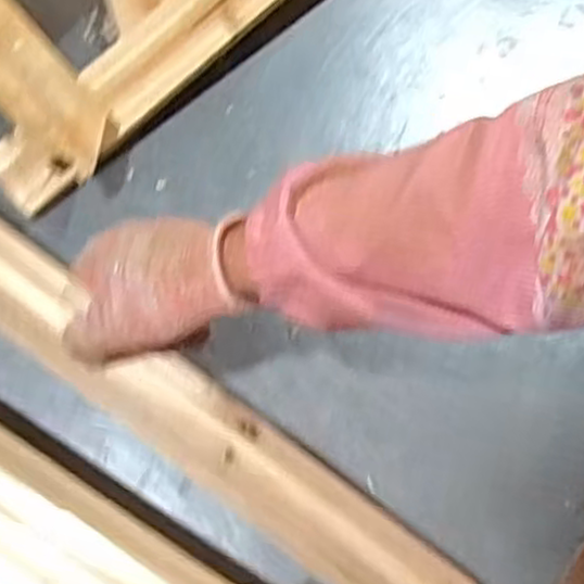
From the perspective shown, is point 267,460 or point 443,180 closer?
point 443,180

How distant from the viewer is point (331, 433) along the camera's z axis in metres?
0.576

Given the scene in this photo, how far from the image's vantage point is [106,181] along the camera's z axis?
2.051 feet

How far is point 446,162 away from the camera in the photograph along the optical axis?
401 mm

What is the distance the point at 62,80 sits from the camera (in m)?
0.616

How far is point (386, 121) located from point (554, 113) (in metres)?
0.313

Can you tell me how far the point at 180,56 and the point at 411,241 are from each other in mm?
318

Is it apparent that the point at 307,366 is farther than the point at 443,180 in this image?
Yes

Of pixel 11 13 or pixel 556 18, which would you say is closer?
pixel 11 13

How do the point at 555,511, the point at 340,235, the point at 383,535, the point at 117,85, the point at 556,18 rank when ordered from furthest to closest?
1. the point at 556,18
2. the point at 117,85
3. the point at 555,511
4. the point at 383,535
5. the point at 340,235

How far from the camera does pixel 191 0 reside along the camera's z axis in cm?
63.9

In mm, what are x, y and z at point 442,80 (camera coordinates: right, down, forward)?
(123, -172, 685)

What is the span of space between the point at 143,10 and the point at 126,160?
128 mm

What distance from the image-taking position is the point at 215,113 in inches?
25.99

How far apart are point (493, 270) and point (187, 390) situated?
0.660 ft

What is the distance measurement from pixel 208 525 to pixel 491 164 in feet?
1.017

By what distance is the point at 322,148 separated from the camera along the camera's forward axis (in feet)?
2.209

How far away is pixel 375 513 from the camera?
486 mm

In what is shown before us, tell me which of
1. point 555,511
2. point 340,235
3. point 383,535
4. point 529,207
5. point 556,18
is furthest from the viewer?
point 556,18

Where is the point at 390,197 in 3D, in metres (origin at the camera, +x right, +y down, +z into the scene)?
(0.049, -0.048, 0.416)

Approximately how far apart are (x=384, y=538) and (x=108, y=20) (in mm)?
466

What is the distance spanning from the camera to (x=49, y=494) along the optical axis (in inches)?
16.72

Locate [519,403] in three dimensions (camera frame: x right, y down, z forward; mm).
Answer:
(167, 83, 598)
